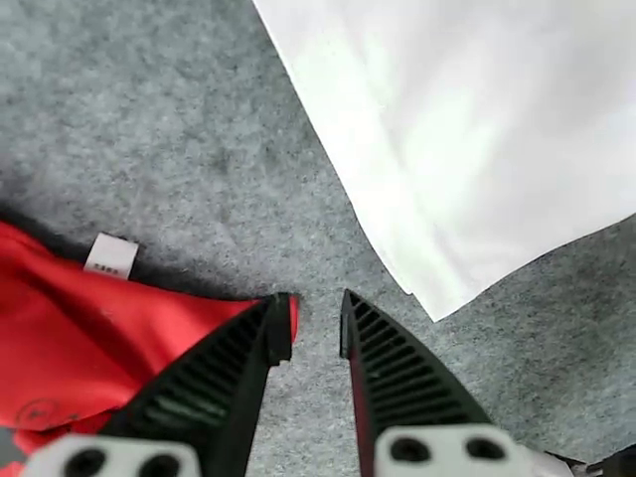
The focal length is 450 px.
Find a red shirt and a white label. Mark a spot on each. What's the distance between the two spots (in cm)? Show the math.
Red shirt: pixel (89, 348), depth ≈ 15.6 cm
White label: pixel (109, 256), depth ≈ 16.4 cm
Difference in the image plane ≈ 3.1 cm
Depth difference = 16.4 - 15.6 = 0.8 cm
Total distance = √(difference in the image plane² + depth difference²) = √(3.1² + 0.8²) = 3.2 cm
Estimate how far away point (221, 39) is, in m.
0.13
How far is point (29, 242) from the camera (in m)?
0.16
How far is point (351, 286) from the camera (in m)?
0.19
